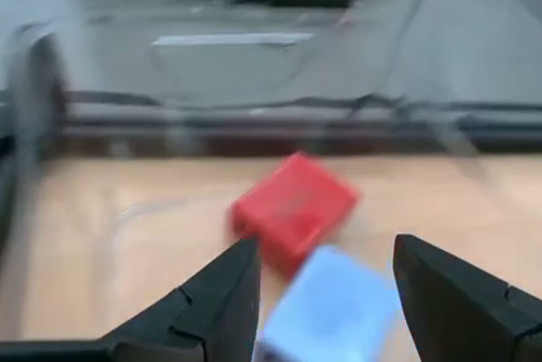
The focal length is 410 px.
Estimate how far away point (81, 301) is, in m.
0.194
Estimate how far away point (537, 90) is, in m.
2.084
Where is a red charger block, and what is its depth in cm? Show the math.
Pixel: (293, 208)
Edges: (263, 182), (323, 240)
Span in pixels = √((323 - 263)² + (240 - 182)²) = 83 px
Physical span ≈ 4.6 cm
Distance = focal length · physical span / span in pixels = 410 · 4.6 / 83 = 22.7 cm
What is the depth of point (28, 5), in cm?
194.7
